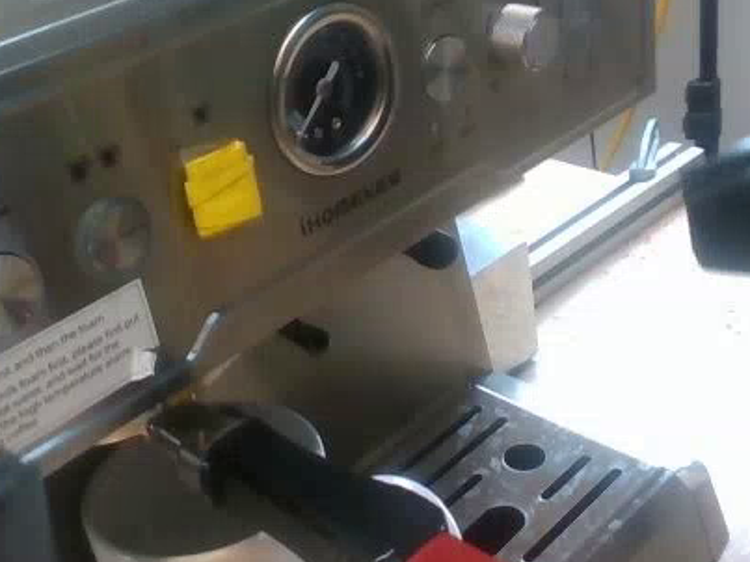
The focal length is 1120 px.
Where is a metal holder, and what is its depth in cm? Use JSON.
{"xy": [326, 497], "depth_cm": 28.3}
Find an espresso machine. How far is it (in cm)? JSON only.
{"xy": [326, 4], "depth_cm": 29.0}
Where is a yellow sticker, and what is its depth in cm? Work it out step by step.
Position in the image: (224, 188)
Opposite edges: (209, 149), (236, 228)
Size in the image = sqrt((236 - 209)**2 + (228 - 149)**2) = 83 px
Real size ~ 2.2 cm
Depth = focal length * real size / size in the image = 1120 * 2.2 / 83 = 29.7 cm
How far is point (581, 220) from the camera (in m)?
0.750
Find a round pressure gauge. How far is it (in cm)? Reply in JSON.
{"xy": [332, 90], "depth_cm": 30.0}
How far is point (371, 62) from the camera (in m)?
0.306
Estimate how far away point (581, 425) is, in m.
0.521
